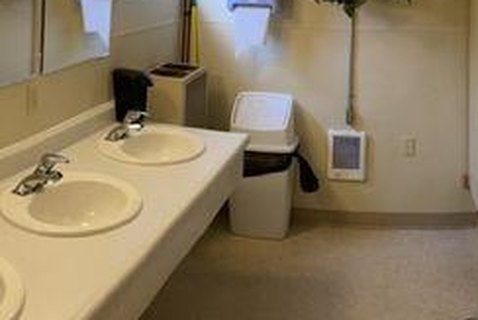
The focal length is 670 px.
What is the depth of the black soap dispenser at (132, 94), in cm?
299.4
